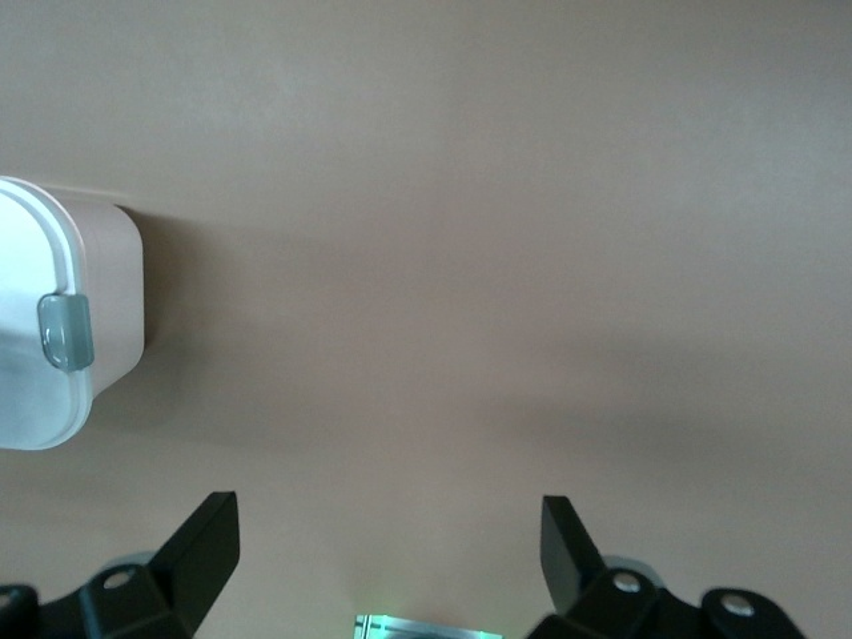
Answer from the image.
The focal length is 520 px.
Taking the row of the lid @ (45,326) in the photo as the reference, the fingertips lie below it.
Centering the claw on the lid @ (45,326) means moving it 30 cm to the left and 3 cm up.
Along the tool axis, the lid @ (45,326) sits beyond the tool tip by 26 cm.
